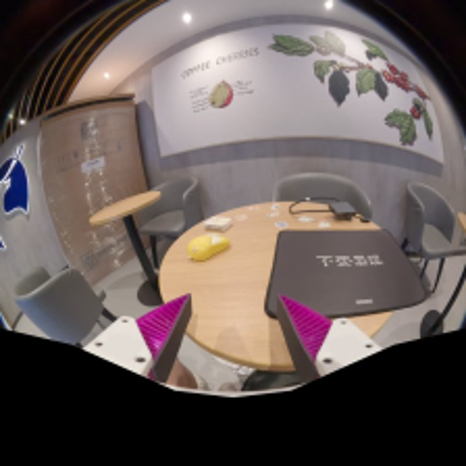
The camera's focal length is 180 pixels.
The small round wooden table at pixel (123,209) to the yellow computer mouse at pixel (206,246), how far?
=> Approx. 83.0 centimeters
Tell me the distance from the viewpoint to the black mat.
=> Approx. 27.0 centimeters
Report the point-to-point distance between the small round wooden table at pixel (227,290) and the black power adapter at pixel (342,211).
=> Approx. 36.6 centimeters
